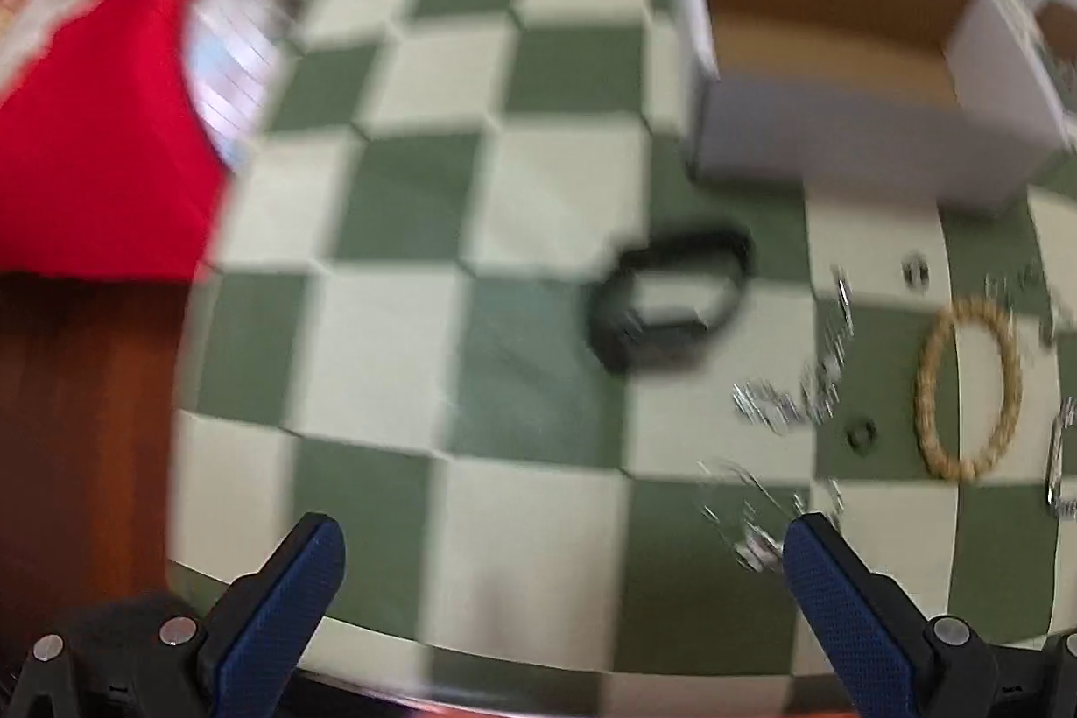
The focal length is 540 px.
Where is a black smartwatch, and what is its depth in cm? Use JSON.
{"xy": [628, 337], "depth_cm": 18.2}
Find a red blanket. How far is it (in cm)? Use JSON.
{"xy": [137, 207], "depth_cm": 39.3}
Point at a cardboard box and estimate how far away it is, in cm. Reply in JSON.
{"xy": [837, 60], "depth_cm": 23.3}
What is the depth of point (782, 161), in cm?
20.5
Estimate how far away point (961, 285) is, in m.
0.202
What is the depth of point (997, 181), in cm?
17.8
